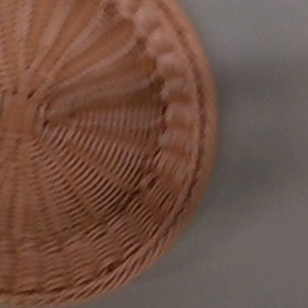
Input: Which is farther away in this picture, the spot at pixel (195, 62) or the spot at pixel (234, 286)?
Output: The spot at pixel (234, 286)
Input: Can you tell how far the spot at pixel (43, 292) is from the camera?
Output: 47.7 cm
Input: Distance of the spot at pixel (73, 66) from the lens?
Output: 46.0 cm
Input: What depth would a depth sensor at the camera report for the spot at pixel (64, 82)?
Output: 46.4 cm
